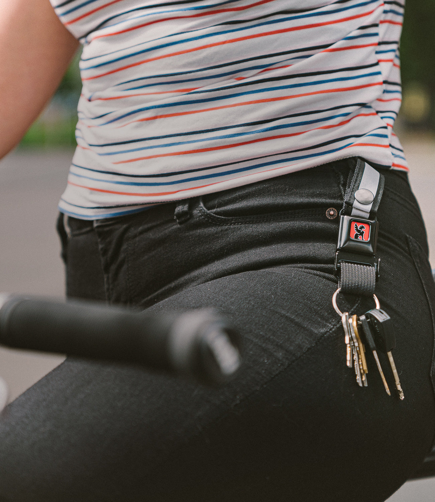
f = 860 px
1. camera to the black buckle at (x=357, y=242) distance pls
29.6 in
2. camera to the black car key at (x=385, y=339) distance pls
27.9 in
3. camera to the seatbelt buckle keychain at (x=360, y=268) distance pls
29.0 in
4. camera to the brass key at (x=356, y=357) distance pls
28.0 in
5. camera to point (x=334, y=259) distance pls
29.6 in
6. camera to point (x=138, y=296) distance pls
34.3 in
